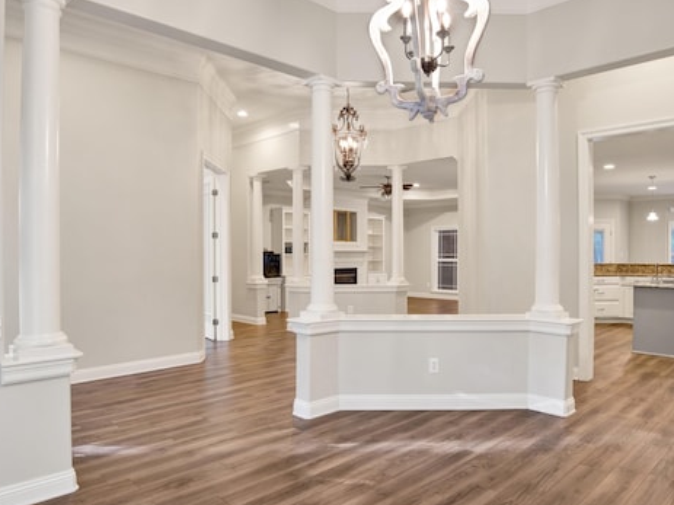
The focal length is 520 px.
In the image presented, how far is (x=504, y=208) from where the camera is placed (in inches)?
214

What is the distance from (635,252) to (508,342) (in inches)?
406

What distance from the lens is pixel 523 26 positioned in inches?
158

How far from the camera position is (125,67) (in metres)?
5.20

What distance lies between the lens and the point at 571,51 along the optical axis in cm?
381

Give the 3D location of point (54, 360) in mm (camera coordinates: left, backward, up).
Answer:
(1395, -2589, -533)

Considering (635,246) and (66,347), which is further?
(635,246)

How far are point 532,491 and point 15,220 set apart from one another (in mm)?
4404

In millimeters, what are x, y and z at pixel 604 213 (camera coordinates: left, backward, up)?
(-6504, -12356, 952)

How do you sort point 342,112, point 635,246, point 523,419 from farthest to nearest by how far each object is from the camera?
point 635,246 > point 342,112 > point 523,419

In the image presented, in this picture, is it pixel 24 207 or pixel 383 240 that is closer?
pixel 24 207

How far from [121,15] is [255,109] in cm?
491

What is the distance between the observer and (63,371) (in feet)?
8.64

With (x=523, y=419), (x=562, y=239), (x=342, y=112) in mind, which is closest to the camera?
(x=523, y=419)

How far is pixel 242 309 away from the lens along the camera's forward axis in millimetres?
9223

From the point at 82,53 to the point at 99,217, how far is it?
1.54m

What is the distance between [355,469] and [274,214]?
900 cm

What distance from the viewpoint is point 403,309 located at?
8.25m

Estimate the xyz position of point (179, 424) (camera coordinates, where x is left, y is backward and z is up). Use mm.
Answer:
(1132, -3750, -1240)

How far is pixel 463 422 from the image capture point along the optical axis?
3676 mm

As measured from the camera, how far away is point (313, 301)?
402 centimetres

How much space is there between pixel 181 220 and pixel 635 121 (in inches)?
182

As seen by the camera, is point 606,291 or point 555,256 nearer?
point 555,256
